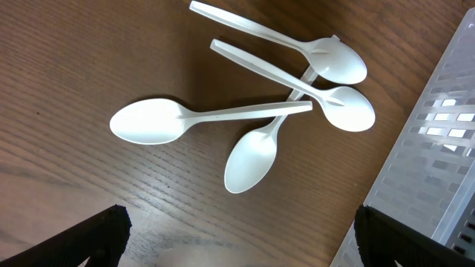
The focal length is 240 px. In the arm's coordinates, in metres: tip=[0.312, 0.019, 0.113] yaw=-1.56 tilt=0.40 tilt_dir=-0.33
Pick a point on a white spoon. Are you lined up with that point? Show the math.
White spoon: pixel (335, 61)
Spot straight below the gripper: (218, 160)
Offset right in the picture ≈ 0.102 m
Offset up in the picture ≈ 0.089 m
Picture right, in the arm's axes = (cos(yaw), sin(yaw)) = (cos(-1.56), sin(-1.56)) = (0.011, -1.000)
Picture up, in the arm's axes = (-sin(yaw), cos(yaw)) = (1.000, 0.011)
Move = offset right · picture right + offset up · picture up = 0.102 · (0.011, -1.000) + 0.089 · (1.000, 0.011) = (0.090, -0.101) m
Target = tip + move = (0.312, 0.019) + (0.090, -0.101) = (0.402, -0.082) m
Length of the move = √(0.090² + (-0.101)²) = 0.135 m
Lined up (within 0.02 m)? 0.135 ≥ 0.02, so no
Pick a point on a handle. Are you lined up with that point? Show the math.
Handle: pixel (271, 110)
Spot straight below the gripper: (218, 160)
Offset right in the picture ≈ 0.044 m
Offset up in the picture ≈ 0.046 m
Picture right, in the arm's axes = (cos(yaw), sin(yaw)) = (cos(-1.56), sin(-1.56)) = (0.011, -1.000)
Picture up, in the arm's axes = (-sin(yaw), cos(yaw)) = (1.000, 0.011)
Move = offset right · picture right + offset up · picture up = 0.044 · (0.011, -1.000) + 0.046 · (1.000, 0.011) = (0.046, -0.043) m
Target = tip + move = (0.312, 0.019) + (0.046, -0.043) = (0.358, -0.024) m
Length of the move = √(0.046² + (-0.043)²) = 0.063 m
Lined up (within 0.02 m)? 0.063 ≥ 0.02, so no
